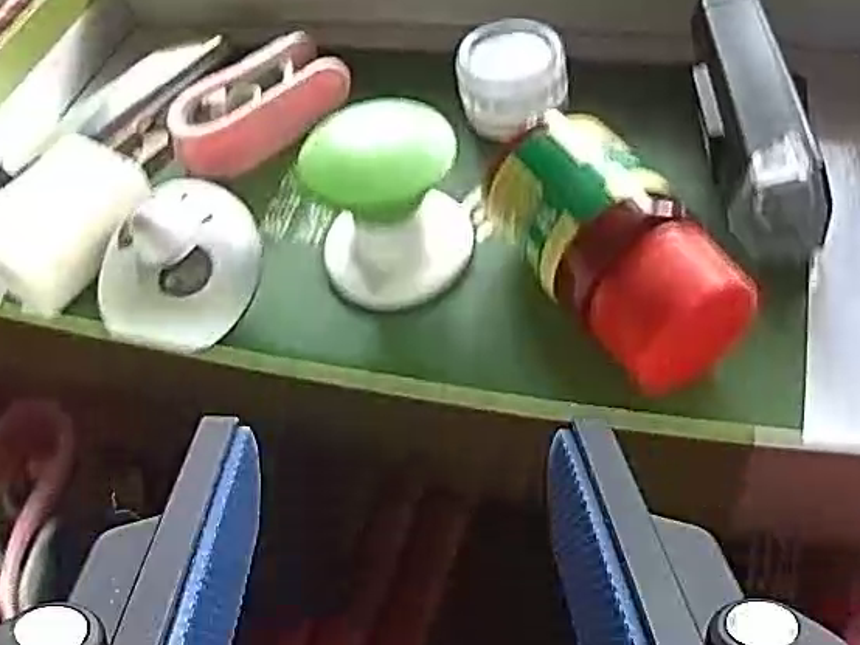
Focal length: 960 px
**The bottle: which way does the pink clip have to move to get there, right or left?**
right

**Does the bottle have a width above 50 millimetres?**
No.

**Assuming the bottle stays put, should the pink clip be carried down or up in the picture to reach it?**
down

